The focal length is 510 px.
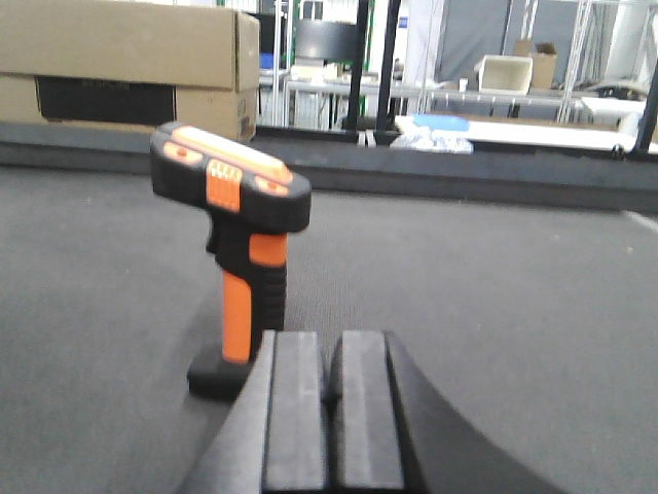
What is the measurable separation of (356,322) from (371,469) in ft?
1.37

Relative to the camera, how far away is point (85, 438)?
327 millimetres

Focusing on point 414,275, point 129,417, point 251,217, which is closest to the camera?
point 251,217

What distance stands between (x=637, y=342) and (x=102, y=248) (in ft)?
1.93

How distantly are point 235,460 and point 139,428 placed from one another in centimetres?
29.9

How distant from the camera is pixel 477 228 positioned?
0.78 metres

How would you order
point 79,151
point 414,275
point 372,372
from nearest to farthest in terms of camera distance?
point 372,372, point 414,275, point 79,151

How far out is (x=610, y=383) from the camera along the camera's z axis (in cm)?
42.2

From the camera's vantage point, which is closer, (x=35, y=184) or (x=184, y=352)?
(x=184, y=352)

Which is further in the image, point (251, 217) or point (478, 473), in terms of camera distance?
point (251, 217)

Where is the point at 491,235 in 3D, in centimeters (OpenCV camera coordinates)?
(24.4, 0.8, 76.0)

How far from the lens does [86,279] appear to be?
1.768 feet

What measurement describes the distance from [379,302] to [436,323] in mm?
65

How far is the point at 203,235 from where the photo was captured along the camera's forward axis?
0.69m

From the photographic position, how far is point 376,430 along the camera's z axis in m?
0.09

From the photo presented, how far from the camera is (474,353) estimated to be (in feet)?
1.48

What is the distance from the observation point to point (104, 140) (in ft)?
3.06

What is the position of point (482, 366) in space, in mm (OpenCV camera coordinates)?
(131, 116, 434)

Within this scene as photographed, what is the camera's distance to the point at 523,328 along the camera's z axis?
0.50 metres

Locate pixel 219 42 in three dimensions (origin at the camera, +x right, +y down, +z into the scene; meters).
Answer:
(-0.191, -0.330, 0.904)

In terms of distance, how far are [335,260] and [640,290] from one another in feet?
1.17

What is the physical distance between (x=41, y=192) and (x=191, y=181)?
0.62 m

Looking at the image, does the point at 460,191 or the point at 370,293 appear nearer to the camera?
the point at 370,293
